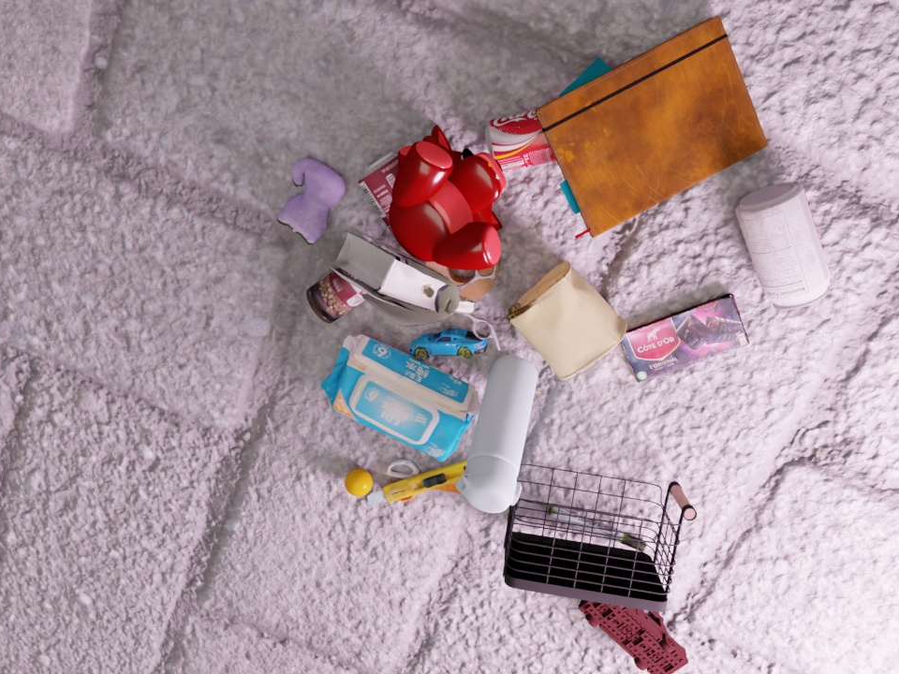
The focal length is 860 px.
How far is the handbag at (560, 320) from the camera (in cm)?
109.1
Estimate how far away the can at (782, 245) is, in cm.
101.9
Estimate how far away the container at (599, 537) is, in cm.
113.1
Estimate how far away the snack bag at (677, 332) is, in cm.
110.9
